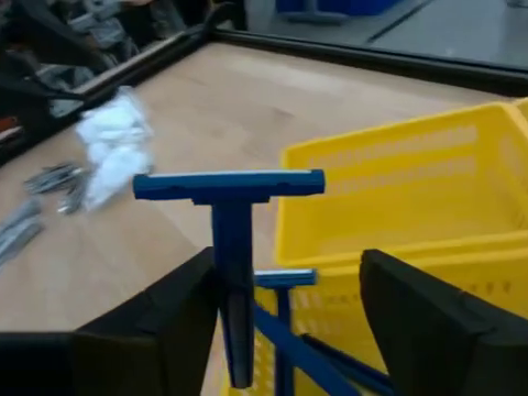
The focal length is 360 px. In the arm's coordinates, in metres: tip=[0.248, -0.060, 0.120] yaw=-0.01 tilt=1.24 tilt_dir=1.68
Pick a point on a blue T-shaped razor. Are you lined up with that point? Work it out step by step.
Blue T-shaped razor: pixel (226, 190)
Going straight down, the gripper lands at: (288, 259)
Offset right in the image ≈ -0.004 m
Offset up in the image ≈ -0.008 m (measured parallel to the ground, though from here the point appears above the landing spot)
Image right, in the arm's axes = (cos(yaw), sin(yaw)) = (cos(-0.01), sin(-0.01)) = (1.000, -0.010)
Image up, in the arm's axes = (-sin(yaw), cos(yaw)) = (0.010, 1.000)
Move = offset right × image right + offset up × image up = -0.004 × (1.000, -0.010) + (-0.008) × (0.010, 1.000) = (-0.004, -0.008) m
New position = tip + move = (0.248, -0.060) + (-0.004, -0.008) = (0.244, -0.068) m
Distance to move = √((-0.004)² + (-0.008)²) = 0.009 m
Lined up (within 0.02 m)? 0.009 < 0.02, so yes
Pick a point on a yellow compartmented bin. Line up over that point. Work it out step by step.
Yellow compartmented bin: pixel (448, 183)
Going straight down, the gripper lands at: (288, 259)
Offset right in the image ≈ 0.102 m
Offset up in the image ≈ 0.143 m
Image right, in the arm's axes = (cos(yaw), sin(yaw)) = (cos(-0.01), sin(-0.01)) = (1.000, -0.010)
Image up, in the arm's axes = (-sin(yaw), cos(yaw)) = (0.010, 1.000)
Move = offset right × image right + offset up × image up = 0.102 × (1.000, -0.010) + 0.143 × (0.010, 1.000) = (0.103, 0.142) m
New position = tip + move = (0.248, -0.060) + (0.103, 0.142) = (0.351, 0.082) m
Distance to move = √(0.103² + 0.142²) = 0.175 m
Already lined up (within 0.02 m)? 0.175 ≥ 0.02, so no
